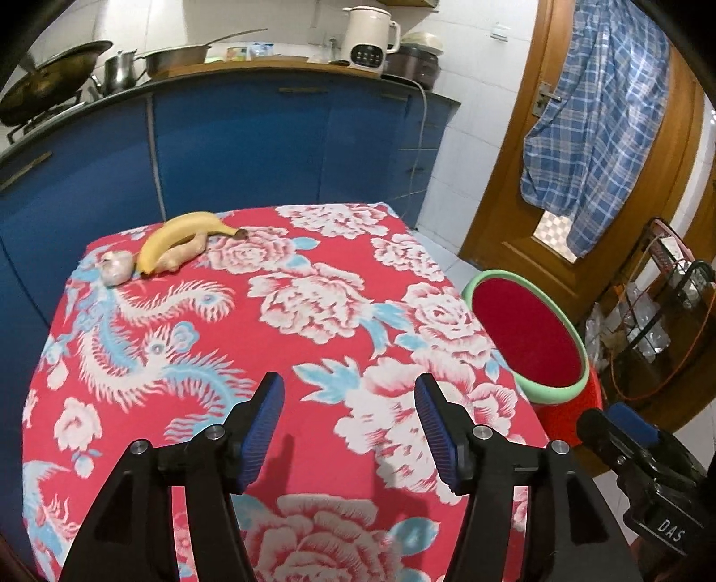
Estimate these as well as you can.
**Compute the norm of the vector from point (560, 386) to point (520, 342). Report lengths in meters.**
0.136 meters

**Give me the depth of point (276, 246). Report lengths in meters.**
0.358 meters

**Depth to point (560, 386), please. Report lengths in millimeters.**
360 millimeters

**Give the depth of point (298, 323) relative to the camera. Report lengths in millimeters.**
274 millimeters

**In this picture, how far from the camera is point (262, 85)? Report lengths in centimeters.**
44.0 centimeters

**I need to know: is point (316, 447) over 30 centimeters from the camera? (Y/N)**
N

